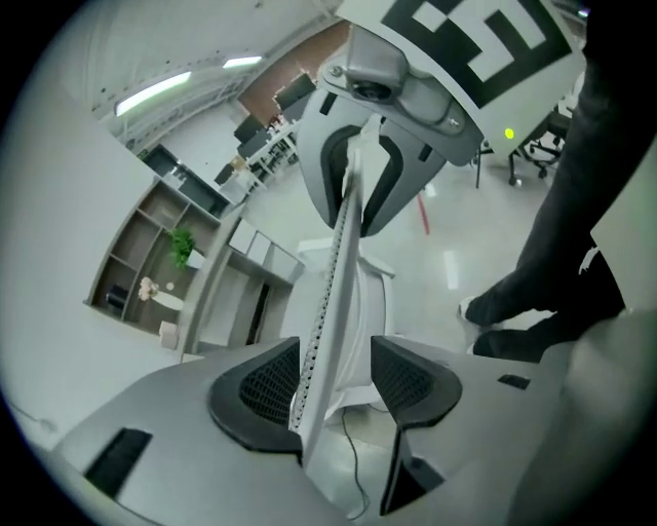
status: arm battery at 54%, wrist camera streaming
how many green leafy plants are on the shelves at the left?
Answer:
just one
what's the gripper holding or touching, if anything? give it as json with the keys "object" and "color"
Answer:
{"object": "chair backrest", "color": "white"}
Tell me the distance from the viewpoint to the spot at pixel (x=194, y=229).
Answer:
908 millimetres
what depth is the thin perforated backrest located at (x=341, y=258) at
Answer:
114 millimetres
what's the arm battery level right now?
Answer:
54%
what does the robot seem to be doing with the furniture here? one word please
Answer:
gripping
